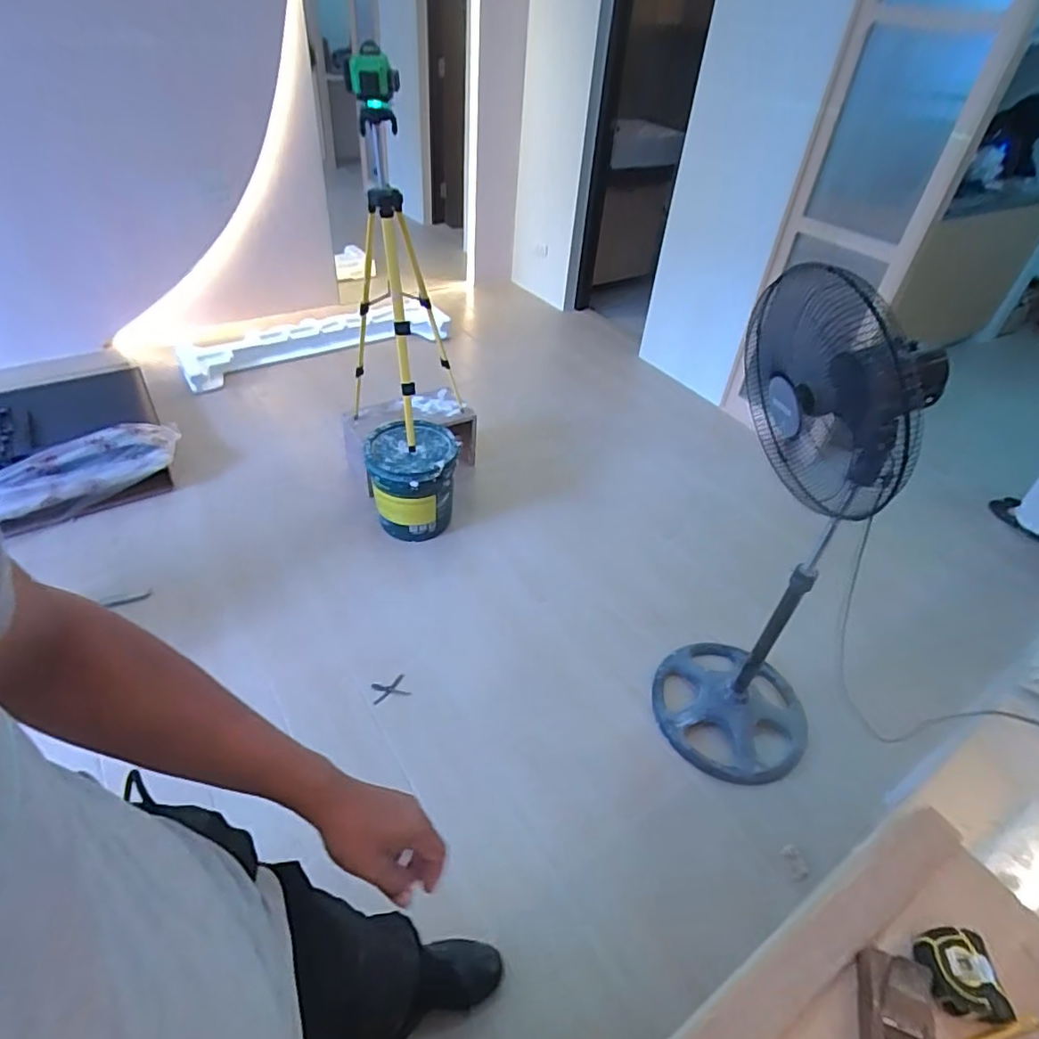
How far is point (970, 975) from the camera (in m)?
0.476
